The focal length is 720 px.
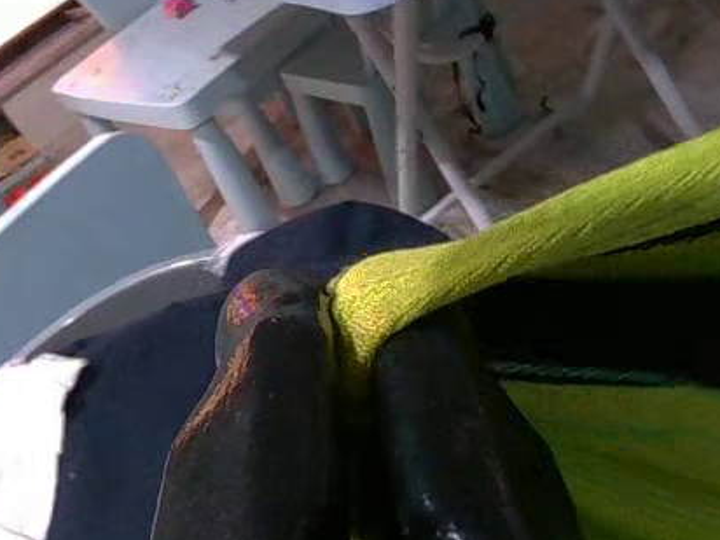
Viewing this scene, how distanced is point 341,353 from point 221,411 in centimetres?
1.6

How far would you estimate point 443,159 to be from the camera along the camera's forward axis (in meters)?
0.907

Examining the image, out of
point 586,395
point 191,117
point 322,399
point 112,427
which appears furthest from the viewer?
point 191,117

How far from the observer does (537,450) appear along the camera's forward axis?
6.7cm

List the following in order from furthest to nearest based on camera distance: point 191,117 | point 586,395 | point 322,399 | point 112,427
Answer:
point 191,117 → point 112,427 → point 586,395 → point 322,399

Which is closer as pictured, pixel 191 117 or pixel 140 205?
pixel 140 205

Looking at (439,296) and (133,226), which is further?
(133,226)

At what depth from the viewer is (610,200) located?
0.073m

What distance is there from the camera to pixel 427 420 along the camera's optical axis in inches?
2.51

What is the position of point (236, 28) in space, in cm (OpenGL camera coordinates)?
(-20.2, 39.6, -113.9)

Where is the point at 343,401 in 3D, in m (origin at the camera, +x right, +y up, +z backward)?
(-0.002, -0.013, -0.072)

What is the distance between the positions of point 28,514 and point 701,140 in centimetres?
30.8

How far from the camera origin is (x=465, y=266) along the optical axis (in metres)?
0.075

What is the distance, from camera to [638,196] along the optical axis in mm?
72

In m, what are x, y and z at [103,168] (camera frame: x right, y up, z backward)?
(-0.210, 0.083, -0.562)

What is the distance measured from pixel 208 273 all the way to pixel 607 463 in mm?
394

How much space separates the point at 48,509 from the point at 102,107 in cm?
100.3

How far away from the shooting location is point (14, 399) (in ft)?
1.087

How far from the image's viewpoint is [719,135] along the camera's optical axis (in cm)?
7.1

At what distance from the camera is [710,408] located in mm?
100

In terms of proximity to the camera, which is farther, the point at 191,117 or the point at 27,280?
the point at 191,117

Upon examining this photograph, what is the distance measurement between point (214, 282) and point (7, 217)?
18.6cm

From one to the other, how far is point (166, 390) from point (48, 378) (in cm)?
6.7
